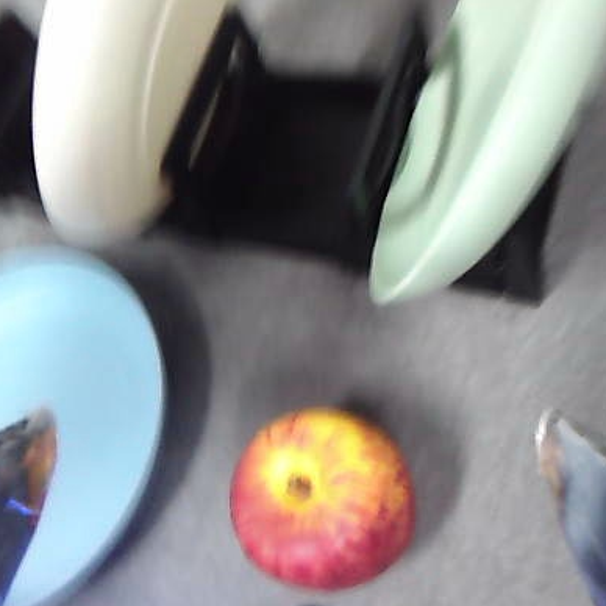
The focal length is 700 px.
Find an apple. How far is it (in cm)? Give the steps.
Location: (324, 500)
Edge pixels: (231, 499), (413, 499)
Apparent span = 413 - 231 = 182 px
True span: about 7.1 cm
Distance = focal length * true span / apparent span = 700 * 7.1 / 182 = 27.3 cm
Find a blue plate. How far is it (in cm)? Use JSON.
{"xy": [38, 328], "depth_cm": 42.3}
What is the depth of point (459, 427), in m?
0.319
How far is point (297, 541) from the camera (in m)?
0.262
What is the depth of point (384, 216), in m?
0.349
